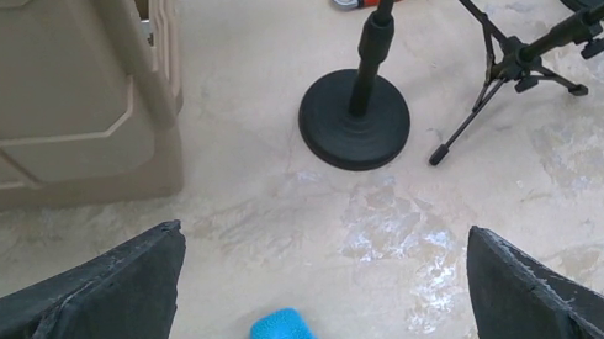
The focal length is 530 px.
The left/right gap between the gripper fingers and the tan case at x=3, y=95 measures 11.6 cm to the left.
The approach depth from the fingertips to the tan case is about 5.7 cm.
